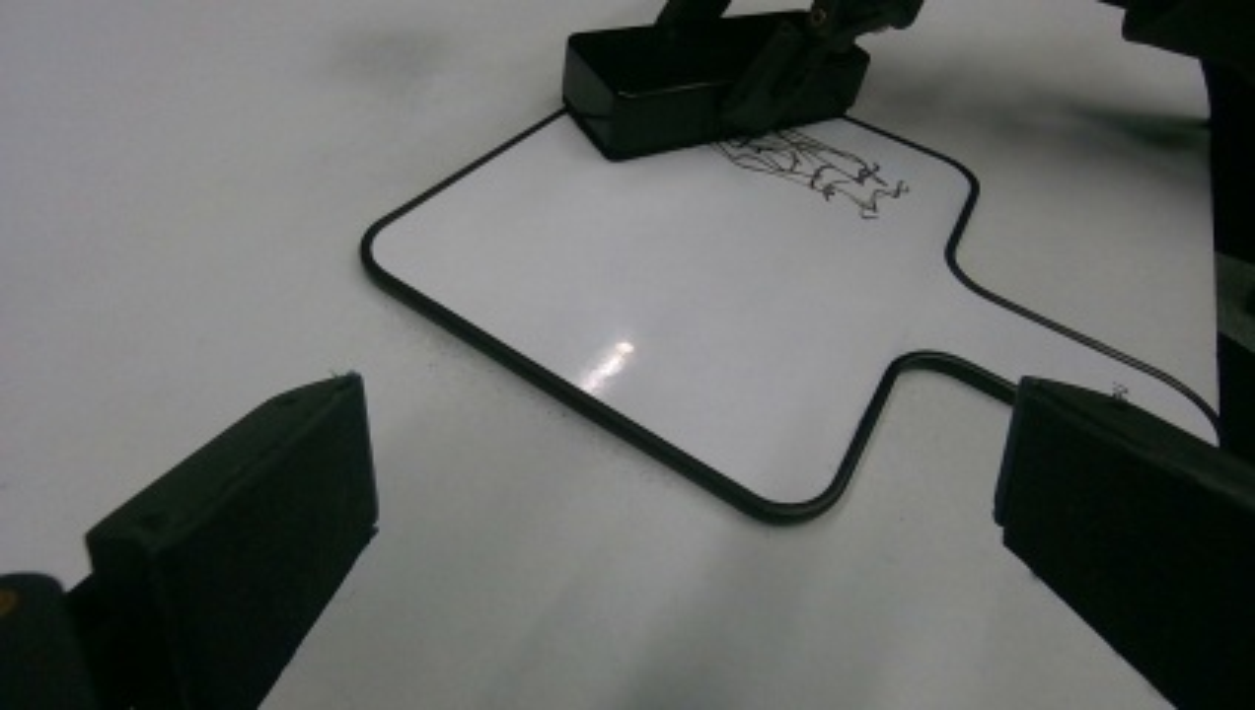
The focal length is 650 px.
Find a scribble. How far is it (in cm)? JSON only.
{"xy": [782, 155], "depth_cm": 26.4}
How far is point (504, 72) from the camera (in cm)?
29.2
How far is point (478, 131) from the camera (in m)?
0.258
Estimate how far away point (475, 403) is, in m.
0.173
